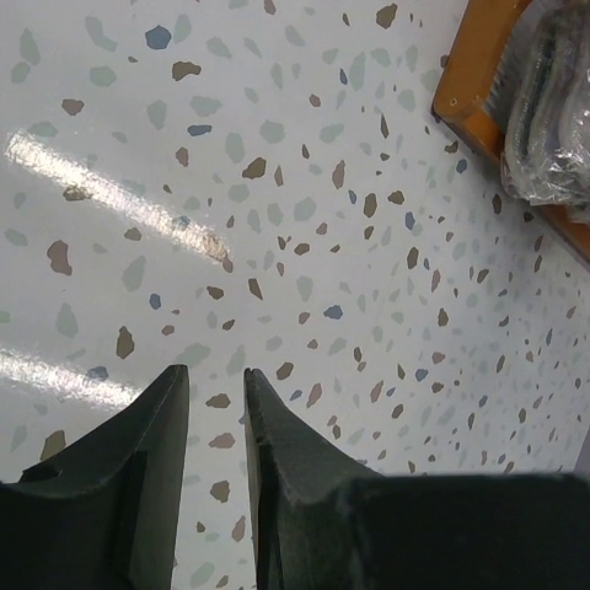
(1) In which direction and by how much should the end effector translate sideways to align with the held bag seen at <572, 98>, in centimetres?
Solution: Best guess: 26.1 centimetres right.
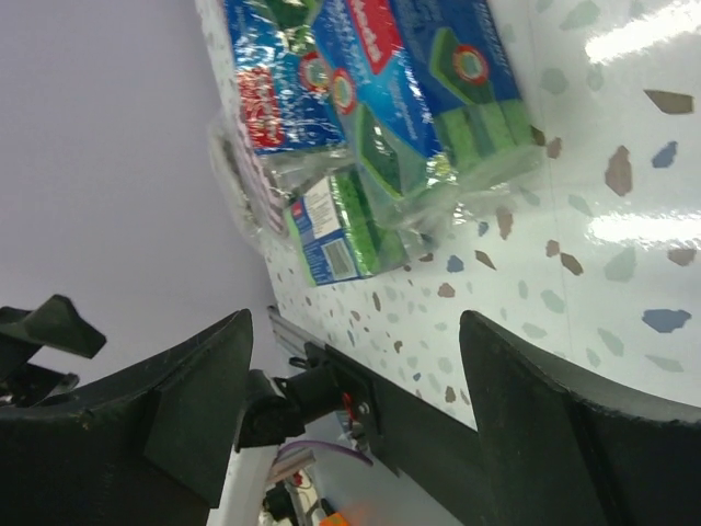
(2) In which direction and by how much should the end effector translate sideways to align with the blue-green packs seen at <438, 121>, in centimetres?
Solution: Best guess: 3.6 centimetres right.
